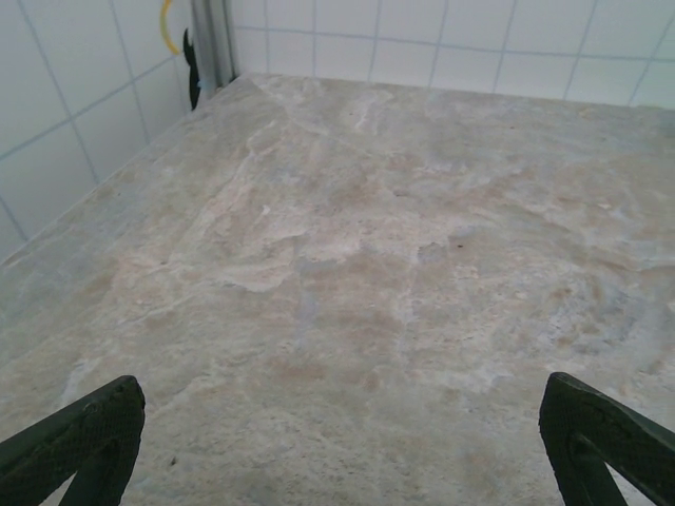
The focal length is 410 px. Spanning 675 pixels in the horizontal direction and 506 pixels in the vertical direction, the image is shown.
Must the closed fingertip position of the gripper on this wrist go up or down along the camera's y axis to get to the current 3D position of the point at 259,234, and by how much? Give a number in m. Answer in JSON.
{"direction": "up", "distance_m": 0.046}

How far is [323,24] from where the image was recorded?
485 mm

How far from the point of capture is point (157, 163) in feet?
1.055

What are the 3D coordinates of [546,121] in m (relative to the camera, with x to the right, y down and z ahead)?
(0.201, -0.127, 0.392)

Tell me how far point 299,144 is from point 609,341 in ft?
0.851

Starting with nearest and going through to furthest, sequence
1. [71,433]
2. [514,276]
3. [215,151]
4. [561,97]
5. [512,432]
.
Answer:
[71,433], [512,432], [514,276], [215,151], [561,97]

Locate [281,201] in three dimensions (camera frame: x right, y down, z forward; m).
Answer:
(-0.038, -0.036, 0.283)

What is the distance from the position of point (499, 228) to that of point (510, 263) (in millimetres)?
33

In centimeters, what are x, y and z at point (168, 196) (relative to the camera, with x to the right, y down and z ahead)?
(-11.7, -4.1, 28.6)

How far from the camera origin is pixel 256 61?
0.530 metres

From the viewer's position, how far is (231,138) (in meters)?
0.357

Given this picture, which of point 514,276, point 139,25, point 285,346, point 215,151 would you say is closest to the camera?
point 285,346

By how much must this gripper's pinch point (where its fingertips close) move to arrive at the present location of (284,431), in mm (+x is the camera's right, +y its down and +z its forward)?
(-22, 36, 65)

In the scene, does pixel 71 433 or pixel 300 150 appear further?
pixel 300 150

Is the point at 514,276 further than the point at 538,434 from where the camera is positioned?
Yes

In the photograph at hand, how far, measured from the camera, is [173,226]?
26.1cm

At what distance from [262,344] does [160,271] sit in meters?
0.080

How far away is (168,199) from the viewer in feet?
0.932

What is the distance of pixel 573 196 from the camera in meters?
0.293

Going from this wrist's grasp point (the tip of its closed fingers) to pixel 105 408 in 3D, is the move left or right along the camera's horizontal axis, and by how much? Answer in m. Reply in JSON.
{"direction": "left", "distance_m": 0.047}

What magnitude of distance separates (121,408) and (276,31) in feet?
1.690

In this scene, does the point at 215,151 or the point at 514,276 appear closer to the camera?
the point at 514,276

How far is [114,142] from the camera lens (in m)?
0.385

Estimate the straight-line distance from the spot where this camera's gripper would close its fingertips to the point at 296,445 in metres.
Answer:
0.075

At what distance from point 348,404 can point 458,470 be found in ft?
0.156

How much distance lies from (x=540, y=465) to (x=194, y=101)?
20.22 inches

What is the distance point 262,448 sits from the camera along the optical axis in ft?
0.510
